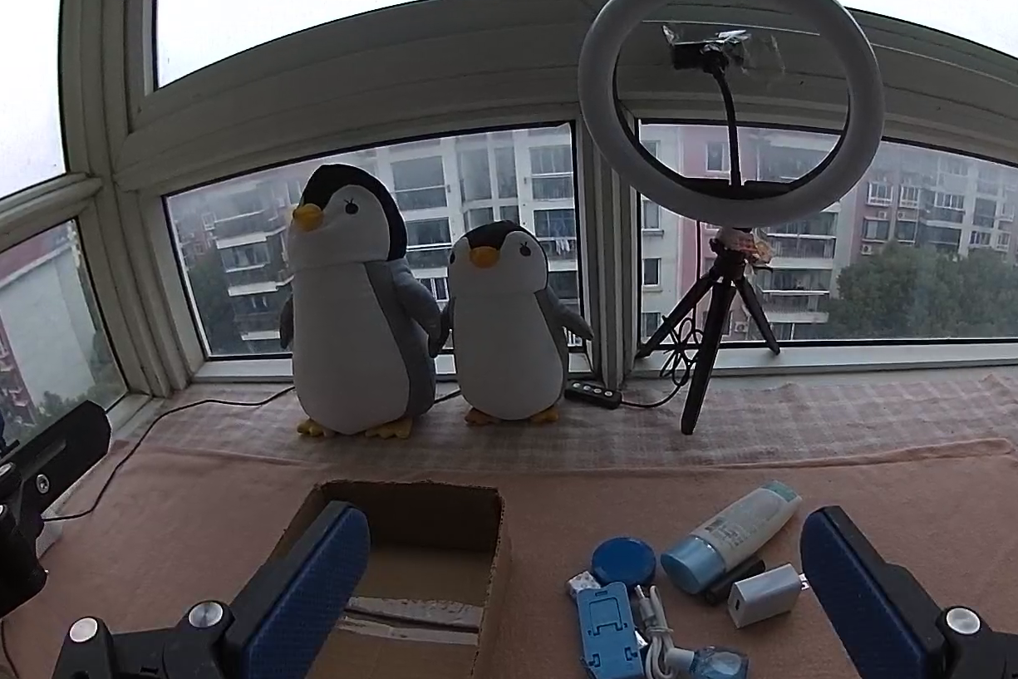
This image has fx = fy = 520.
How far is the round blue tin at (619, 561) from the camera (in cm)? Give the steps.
Real size ~ 5.1 cm
Endpoints: (590, 556), (656, 569)
Size in pixels = sqrt((656 - 590)**2 + (569 - 556)**2) = 67 px
Depth = focal length * real size / size in pixels = 520 * 5.1 / 67 = 39.6 cm
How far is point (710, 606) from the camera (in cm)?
33.9
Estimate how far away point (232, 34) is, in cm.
43.5
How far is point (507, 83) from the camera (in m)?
0.46
